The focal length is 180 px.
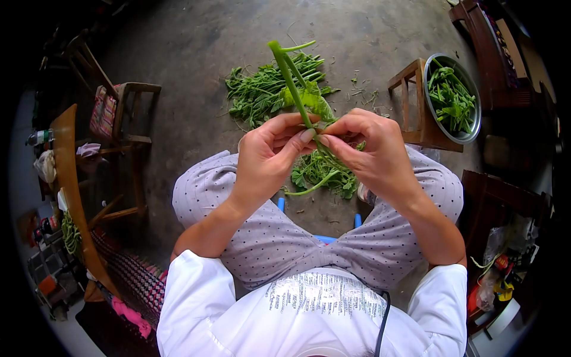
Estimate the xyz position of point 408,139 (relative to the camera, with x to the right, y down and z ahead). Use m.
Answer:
(0.395, -0.128, 0.496)

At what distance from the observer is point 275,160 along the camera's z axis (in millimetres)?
196

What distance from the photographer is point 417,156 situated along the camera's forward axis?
0.379 meters

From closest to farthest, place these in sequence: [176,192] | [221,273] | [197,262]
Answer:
[197,262]
[221,273]
[176,192]

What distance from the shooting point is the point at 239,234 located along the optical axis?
0.352 m

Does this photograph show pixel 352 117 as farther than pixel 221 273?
No

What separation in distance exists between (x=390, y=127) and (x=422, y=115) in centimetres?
39.6

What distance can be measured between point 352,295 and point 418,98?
533 mm

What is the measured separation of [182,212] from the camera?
0.976 ft

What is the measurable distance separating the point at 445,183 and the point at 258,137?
312mm

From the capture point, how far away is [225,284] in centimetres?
24.6

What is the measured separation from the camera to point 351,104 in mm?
667

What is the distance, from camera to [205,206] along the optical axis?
308mm

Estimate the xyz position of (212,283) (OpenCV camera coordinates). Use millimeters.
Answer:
(-118, 163, 237)

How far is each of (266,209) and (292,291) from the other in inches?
9.28

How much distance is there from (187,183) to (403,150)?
33.8 centimetres

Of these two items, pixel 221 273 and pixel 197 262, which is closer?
pixel 197 262

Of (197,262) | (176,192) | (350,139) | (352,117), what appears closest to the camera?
(352,117)

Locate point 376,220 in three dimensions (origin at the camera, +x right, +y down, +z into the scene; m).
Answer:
(0.212, 0.099, 0.392)

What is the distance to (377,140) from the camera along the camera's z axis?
6.12 inches

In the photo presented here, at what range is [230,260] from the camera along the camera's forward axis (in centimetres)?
35.1

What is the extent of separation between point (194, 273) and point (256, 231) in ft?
0.582

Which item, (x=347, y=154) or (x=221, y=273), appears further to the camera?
(x=221, y=273)
